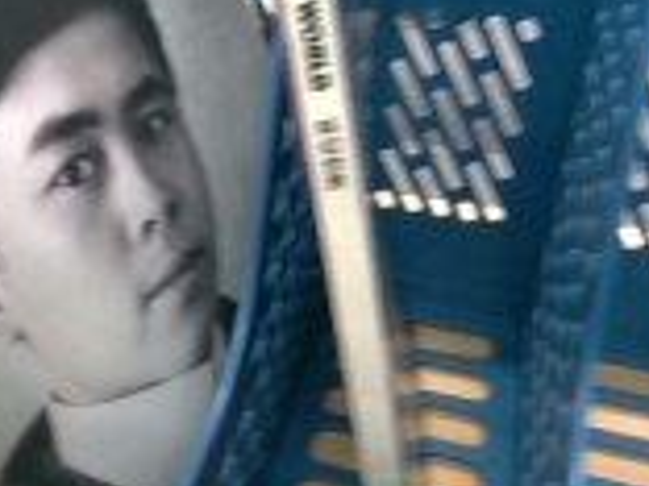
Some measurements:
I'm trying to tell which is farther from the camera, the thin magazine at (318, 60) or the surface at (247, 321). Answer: surface at (247, 321)
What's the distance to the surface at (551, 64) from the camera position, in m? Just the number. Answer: 0.329
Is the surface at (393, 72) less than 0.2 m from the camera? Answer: no
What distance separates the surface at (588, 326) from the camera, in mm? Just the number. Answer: 228
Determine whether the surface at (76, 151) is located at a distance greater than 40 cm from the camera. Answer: no
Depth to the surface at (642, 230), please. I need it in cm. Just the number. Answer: 35.9
